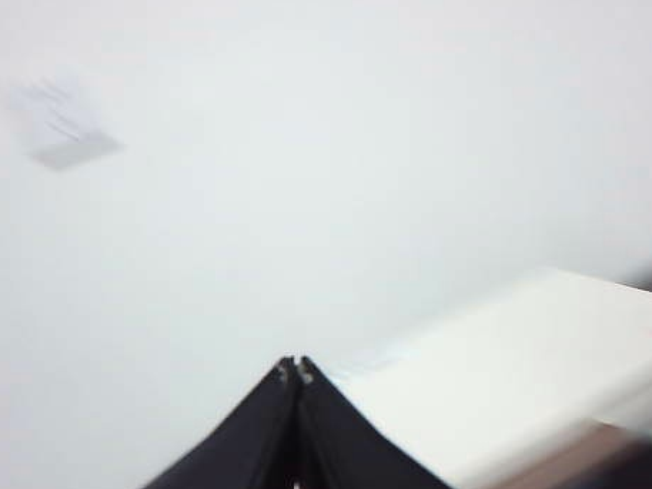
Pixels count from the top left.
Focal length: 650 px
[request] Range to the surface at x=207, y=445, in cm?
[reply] Depth: 9.2 centimetres.
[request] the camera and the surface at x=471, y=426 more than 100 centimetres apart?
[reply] no
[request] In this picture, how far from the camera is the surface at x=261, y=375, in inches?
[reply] Looks like 31.5 inches.
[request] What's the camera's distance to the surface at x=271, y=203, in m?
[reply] 0.793 metres or so.
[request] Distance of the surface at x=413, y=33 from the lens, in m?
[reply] The camera is 0.842 metres from the surface at x=413, y=33.
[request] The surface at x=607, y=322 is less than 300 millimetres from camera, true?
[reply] no
